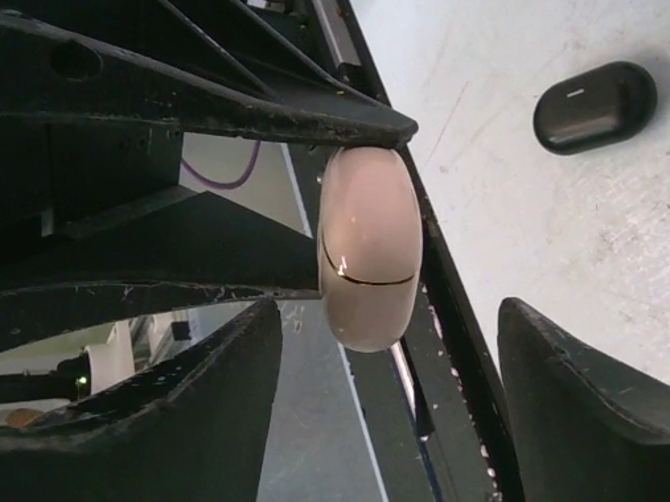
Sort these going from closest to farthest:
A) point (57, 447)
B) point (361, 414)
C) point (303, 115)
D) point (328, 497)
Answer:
point (57, 447), point (303, 115), point (361, 414), point (328, 497)

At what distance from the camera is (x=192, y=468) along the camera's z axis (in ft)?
0.276

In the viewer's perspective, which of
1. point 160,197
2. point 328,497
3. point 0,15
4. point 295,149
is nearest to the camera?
point 0,15

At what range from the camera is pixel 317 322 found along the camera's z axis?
1.763 feet

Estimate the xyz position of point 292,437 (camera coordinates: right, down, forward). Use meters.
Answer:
(-0.041, 0.189, 0.585)

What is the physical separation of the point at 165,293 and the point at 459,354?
0.888ft

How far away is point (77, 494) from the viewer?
5.6cm

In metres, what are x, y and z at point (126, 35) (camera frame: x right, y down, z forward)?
(-0.053, -0.056, 0.151)

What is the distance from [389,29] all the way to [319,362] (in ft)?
0.984

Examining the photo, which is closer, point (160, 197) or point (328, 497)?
point (160, 197)

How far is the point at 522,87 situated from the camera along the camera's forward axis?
332 millimetres

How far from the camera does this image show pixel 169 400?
8.4 cm

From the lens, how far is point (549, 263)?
31.8 cm

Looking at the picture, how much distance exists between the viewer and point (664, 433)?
58mm

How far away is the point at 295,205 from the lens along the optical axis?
1.894 ft

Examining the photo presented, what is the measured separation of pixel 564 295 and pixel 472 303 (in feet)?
0.246

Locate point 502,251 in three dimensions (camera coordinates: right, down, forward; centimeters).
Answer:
(10.5, 0.0, 34.8)

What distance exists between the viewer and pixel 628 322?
0.905 feet

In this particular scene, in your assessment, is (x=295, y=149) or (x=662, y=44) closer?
(x=662, y=44)

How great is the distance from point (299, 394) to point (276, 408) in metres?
0.061

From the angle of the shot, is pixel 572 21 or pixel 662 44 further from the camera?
pixel 572 21

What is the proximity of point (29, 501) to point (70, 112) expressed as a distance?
9.0 cm

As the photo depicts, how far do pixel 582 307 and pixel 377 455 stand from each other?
0.747 ft
